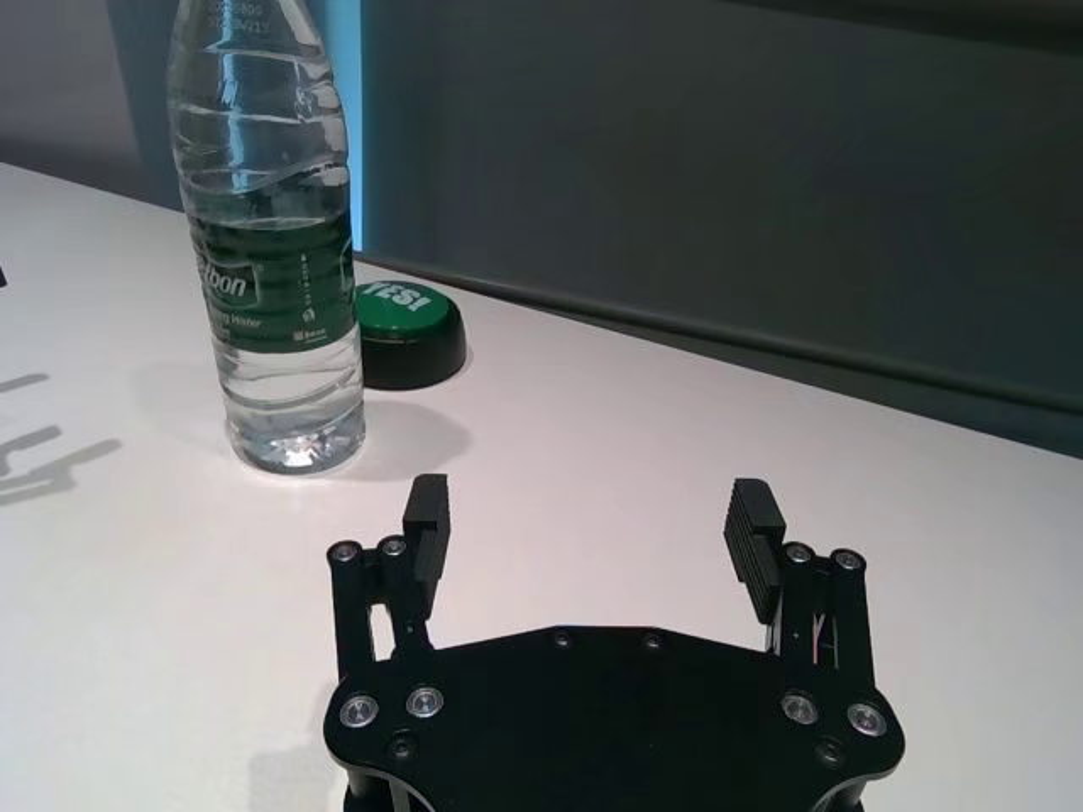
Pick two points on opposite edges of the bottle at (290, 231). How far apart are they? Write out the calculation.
Real size ≈ 5.9 cm
Endpoints: (193, 242), (349, 225)
Size in pixels = √((349 - 193)² + (242 - 225)²) = 157 px
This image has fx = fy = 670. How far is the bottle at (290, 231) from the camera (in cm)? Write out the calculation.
Distance = focal length × real size / size in pixels = 670 × 5.9 / 157 = 25.2 cm
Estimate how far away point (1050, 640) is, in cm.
28.4
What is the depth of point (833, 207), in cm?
73.5
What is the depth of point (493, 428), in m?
0.364
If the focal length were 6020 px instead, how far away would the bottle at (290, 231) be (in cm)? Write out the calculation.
Distance = focal length × real size / size in pixels = 6020 × 5.9 / 157 = 226.2 cm
